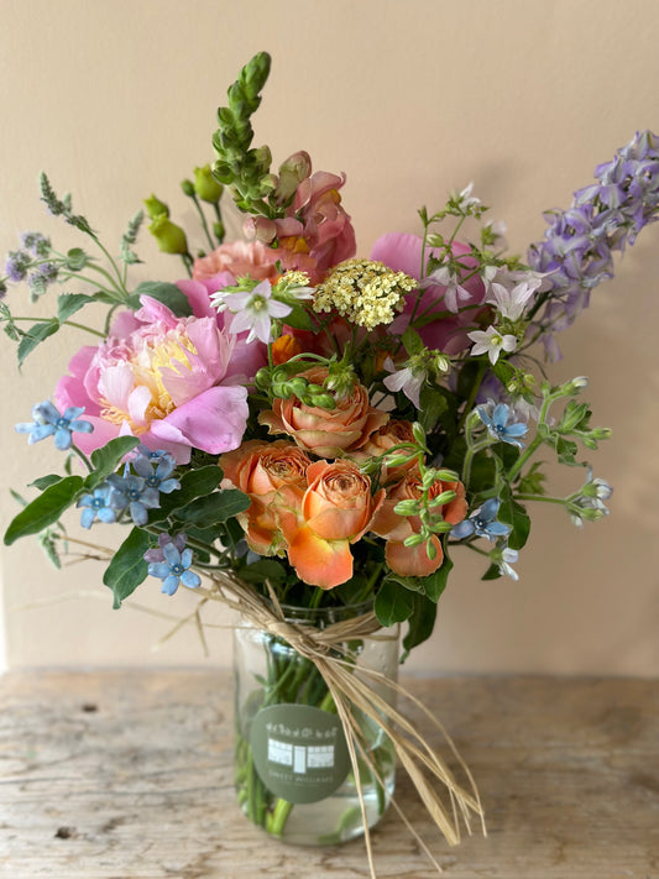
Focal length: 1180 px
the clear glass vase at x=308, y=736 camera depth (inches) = 32.7
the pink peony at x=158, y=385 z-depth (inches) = 27.9
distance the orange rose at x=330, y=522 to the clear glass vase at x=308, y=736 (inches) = 8.8
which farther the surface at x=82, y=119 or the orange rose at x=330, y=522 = surface at x=82, y=119
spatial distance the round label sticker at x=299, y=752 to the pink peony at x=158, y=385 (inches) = 11.5
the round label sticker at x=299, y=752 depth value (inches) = 32.7
